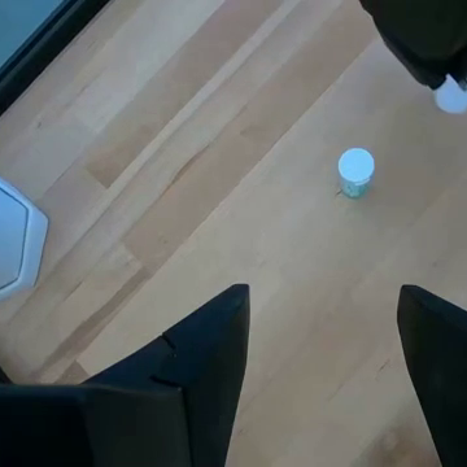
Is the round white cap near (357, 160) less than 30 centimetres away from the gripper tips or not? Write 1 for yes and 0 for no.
1
